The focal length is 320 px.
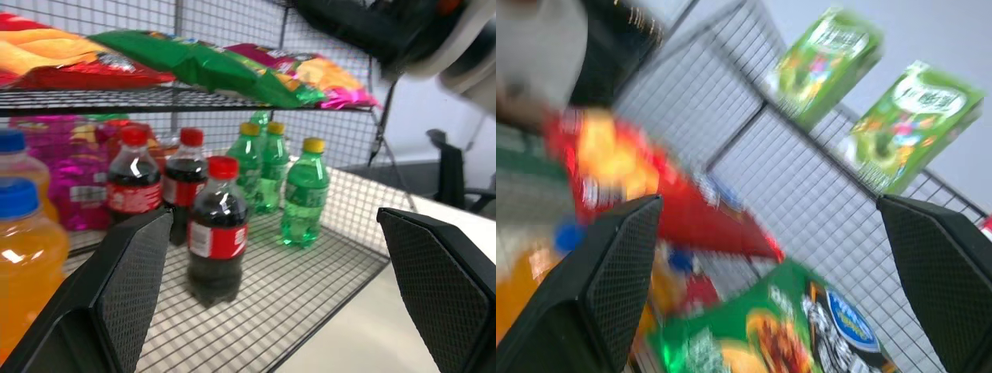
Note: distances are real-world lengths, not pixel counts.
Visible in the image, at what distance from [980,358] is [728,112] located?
851 millimetres

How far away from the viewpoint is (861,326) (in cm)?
23.0

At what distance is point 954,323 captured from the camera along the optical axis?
2.69 inches

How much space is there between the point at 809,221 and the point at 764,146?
22.1cm

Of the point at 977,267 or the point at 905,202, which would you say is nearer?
the point at 977,267

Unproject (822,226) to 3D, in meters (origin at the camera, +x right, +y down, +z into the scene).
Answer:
(0.180, 0.091, 0.729)

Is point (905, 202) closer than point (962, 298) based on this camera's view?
No

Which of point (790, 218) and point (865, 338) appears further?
point (790, 218)

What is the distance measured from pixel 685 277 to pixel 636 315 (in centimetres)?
29.3

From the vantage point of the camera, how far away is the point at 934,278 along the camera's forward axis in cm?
7.5

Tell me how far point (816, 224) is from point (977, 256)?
0.686m

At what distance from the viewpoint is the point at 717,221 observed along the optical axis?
0.252 meters

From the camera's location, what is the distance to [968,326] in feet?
0.212

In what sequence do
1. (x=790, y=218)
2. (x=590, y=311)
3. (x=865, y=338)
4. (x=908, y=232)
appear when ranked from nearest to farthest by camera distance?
(x=590, y=311), (x=908, y=232), (x=865, y=338), (x=790, y=218)

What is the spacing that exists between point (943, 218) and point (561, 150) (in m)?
0.213

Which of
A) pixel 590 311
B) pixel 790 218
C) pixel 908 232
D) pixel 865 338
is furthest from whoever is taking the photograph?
pixel 790 218

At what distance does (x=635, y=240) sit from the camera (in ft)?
0.263

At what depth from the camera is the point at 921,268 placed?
0.081m

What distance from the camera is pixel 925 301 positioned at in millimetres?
78

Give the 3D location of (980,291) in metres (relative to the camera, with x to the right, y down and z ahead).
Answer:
(0.047, 0.021, 0.062)

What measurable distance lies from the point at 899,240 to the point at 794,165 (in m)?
0.690

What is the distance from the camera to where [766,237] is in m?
0.310

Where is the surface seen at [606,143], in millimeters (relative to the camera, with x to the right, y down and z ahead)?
(-101, -32, 228)
